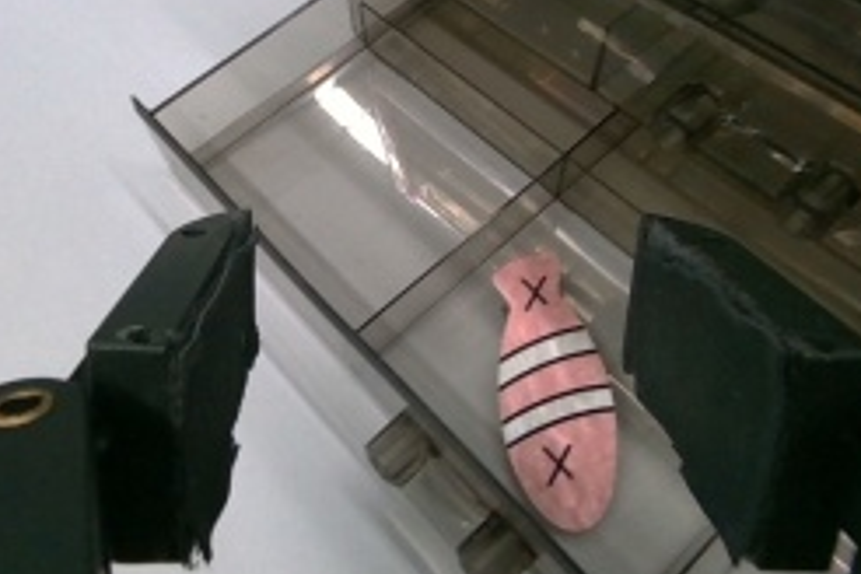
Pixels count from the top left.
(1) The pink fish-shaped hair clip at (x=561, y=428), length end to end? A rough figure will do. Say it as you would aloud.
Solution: six centimetres
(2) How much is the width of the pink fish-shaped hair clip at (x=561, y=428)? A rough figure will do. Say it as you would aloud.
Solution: two centimetres
